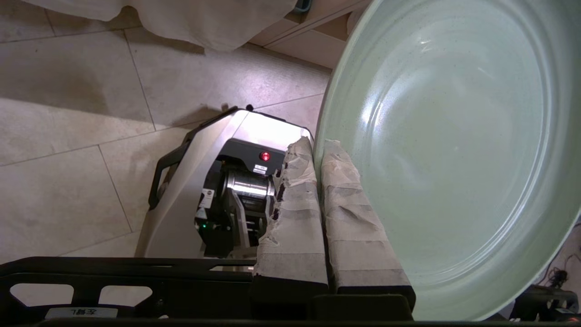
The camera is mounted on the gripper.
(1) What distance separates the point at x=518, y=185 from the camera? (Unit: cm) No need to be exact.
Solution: About 18cm
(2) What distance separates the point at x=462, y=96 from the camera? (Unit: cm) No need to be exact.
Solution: About 16cm
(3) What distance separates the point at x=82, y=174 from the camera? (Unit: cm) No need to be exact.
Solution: About 93cm
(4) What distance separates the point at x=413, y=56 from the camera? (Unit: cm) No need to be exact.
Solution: About 14cm
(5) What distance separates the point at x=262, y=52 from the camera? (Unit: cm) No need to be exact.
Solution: About 105cm
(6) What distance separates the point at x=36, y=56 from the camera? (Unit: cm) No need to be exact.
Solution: About 82cm
